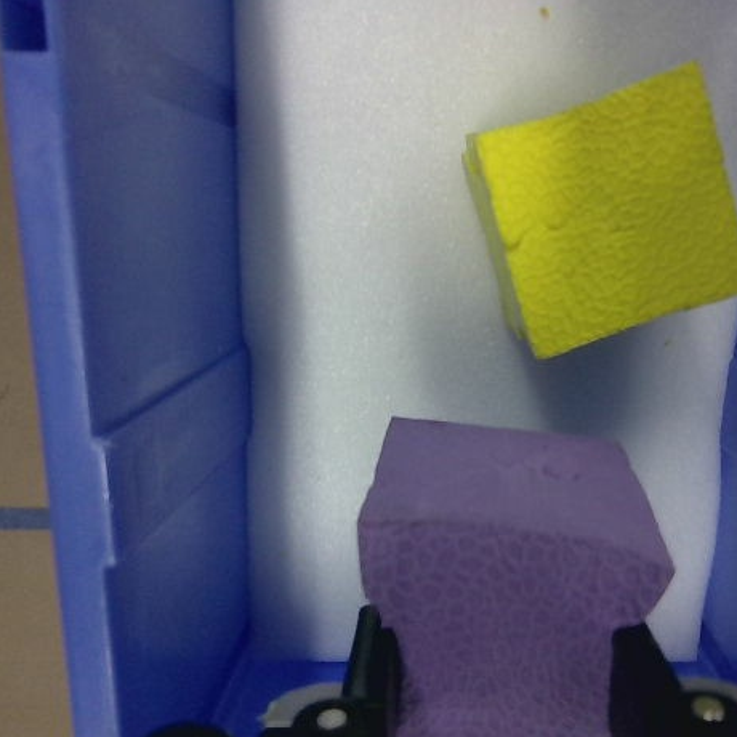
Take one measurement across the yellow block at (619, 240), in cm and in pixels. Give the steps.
Actual size: about 5.7 cm
Opposite edges: (575, 108), (646, 322)
Size in the image = sqrt((646 - 575)^2 + (322 - 108)^2) = 225 px
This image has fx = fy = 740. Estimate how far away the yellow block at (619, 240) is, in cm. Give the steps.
Distance from the camera = focal length * actual size / size in the image = 740 * 5.7 / 225 = 18.7 cm
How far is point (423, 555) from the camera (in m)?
0.134
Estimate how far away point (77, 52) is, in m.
0.147
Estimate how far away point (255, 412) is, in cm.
26.1
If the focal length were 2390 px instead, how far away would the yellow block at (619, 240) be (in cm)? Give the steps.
Distance from the camera = focal length * actual size / size in the image = 2390 * 5.7 / 225 = 60.5 cm
